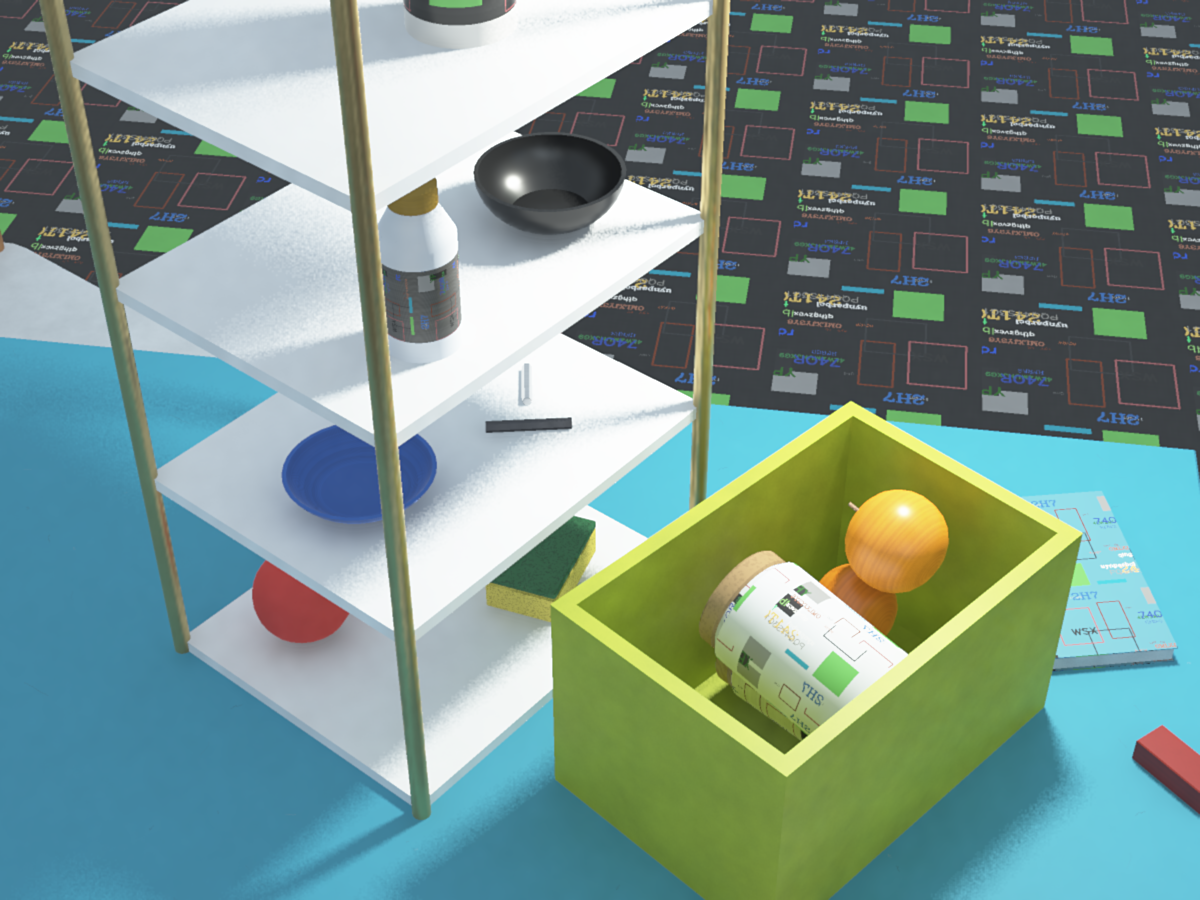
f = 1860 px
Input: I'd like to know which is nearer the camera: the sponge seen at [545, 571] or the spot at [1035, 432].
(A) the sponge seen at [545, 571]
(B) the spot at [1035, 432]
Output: (A)
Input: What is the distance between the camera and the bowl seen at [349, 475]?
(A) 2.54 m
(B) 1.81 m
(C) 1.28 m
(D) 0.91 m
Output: (C)
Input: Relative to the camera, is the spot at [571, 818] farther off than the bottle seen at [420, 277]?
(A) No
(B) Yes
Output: (B)
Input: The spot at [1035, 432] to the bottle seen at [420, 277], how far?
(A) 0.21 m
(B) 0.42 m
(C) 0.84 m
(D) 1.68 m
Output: (D)
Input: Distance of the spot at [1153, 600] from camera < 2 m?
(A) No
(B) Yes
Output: (B)
